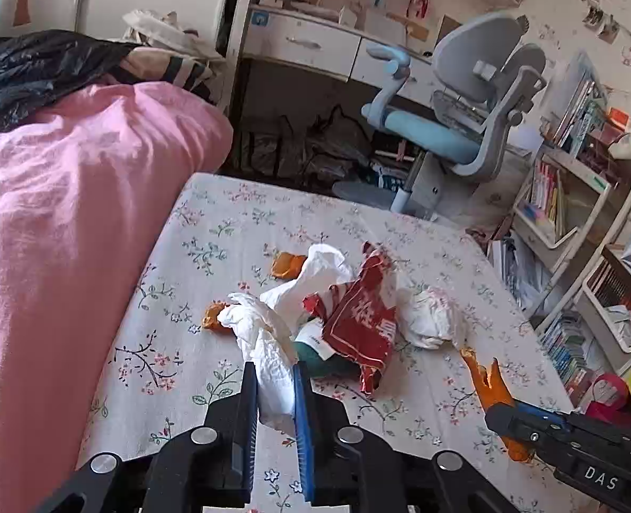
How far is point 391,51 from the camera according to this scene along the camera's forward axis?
29.50 inches

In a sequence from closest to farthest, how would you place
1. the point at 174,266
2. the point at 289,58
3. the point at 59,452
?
the point at 59,452
the point at 174,266
the point at 289,58

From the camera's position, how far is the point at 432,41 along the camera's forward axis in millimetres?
1471

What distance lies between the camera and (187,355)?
0.216 metres

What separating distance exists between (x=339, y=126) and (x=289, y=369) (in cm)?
170.0

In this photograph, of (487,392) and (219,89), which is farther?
(219,89)

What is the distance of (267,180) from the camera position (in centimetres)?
152.0

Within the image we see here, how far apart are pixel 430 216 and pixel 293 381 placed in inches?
45.86

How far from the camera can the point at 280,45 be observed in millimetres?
1026

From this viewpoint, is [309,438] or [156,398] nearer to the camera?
[309,438]

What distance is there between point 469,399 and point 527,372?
12.8 centimetres

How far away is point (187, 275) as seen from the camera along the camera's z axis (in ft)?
0.918

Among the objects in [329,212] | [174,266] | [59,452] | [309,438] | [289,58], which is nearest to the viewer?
[309,438]

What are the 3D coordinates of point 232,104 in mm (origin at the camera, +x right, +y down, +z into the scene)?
(-313, -622, 1188)

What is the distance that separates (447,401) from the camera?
0.257 m

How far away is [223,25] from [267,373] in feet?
4.049

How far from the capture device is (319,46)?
1.045 meters

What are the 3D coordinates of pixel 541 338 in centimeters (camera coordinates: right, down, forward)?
(70.4, 22.4, 80.6)

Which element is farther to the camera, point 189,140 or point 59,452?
point 189,140

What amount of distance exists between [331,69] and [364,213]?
2.903ft

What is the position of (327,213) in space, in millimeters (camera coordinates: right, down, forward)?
(17, -60, 460)

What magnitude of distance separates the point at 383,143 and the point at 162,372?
178.1 cm

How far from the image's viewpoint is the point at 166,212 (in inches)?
13.79
